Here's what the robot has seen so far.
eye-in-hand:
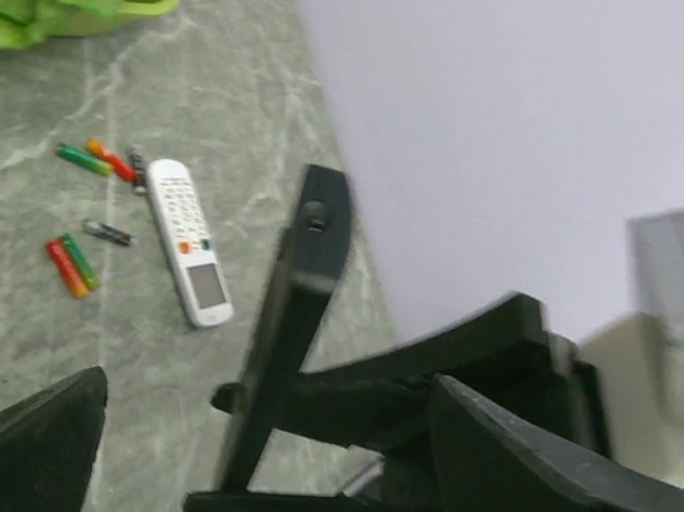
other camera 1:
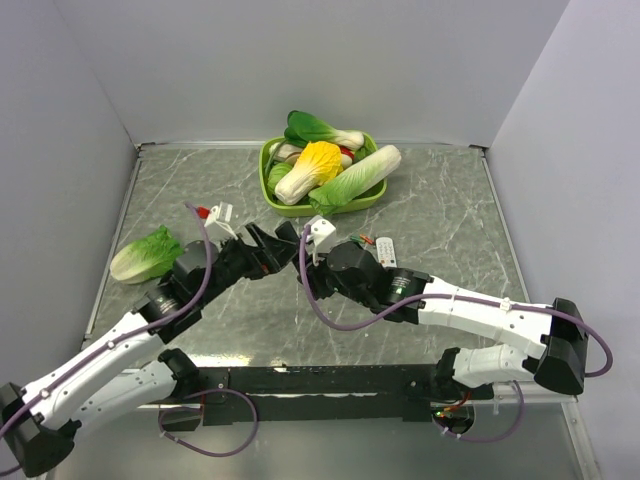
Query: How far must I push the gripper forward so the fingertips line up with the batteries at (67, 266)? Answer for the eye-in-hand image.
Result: Looks like 201 millimeters.
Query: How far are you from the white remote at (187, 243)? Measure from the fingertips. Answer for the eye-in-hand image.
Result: About 350 millimeters.
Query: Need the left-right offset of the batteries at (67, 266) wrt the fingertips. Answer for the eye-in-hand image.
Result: Roughly 151 millimeters left for the batteries at (67, 266).
